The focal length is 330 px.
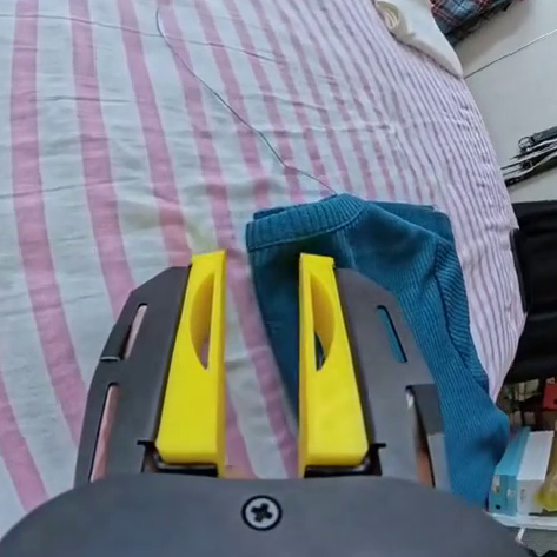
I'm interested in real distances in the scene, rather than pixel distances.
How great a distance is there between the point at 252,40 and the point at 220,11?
1.78 inches

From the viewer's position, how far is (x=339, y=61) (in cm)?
37.7

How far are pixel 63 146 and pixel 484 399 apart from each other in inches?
19.09

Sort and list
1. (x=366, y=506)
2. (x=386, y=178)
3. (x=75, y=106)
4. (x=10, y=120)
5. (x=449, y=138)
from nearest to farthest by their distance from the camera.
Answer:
(x=366, y=506)
(x=10, y=120)
(x=75, y=106)
(x=386, y=178)
(x=449, y=138)

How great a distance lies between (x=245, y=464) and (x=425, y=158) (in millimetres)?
483

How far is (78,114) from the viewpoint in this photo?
0.524 feet

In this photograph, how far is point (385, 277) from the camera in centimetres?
28.2

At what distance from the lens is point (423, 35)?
63.0 cm

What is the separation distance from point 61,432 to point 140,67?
0.780 ft

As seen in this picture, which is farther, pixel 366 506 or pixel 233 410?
pixel 233 410

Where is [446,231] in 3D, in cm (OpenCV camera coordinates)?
(22.0, -5.8, 39.9)

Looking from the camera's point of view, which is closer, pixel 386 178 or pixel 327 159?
pixel 327 159

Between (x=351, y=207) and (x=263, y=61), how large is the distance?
17.8 cm

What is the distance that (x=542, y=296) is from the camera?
122.9 cm

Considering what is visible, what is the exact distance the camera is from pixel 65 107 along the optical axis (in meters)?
0.155

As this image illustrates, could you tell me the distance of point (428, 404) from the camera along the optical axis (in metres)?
0.074

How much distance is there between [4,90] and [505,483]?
2.256 metres

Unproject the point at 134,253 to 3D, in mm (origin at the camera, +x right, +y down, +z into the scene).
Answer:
(-80, -13, 173)

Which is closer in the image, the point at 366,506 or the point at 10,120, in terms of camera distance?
the point at 366,506

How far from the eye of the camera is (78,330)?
0.149 metres

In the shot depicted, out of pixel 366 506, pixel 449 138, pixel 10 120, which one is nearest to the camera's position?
pixel 366 506

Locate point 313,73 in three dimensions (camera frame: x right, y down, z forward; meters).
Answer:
(0.044, -0.232, 0.333)

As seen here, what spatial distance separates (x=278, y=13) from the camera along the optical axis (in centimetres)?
31.8
